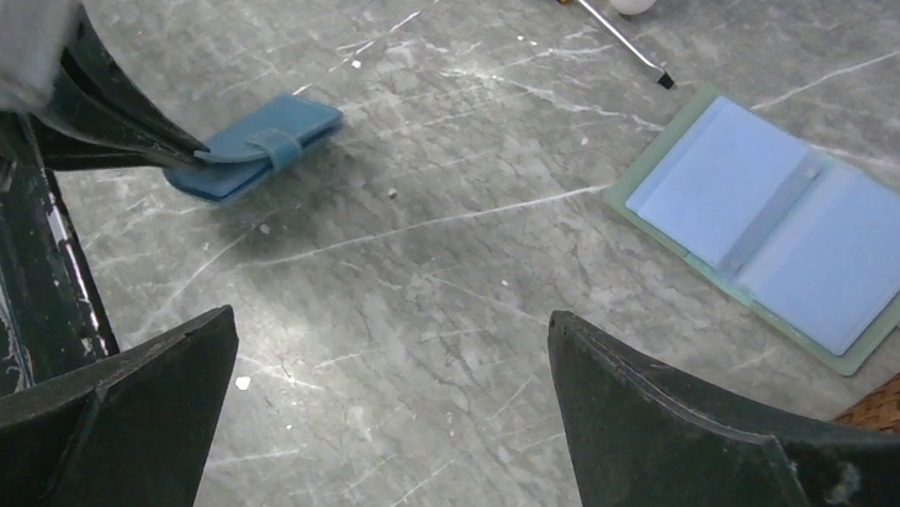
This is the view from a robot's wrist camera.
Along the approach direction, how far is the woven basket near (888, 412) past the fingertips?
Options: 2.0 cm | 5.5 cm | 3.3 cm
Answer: 2.0 cm
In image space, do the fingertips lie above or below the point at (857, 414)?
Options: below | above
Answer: above
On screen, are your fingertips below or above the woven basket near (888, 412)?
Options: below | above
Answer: above
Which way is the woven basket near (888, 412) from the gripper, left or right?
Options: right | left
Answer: right
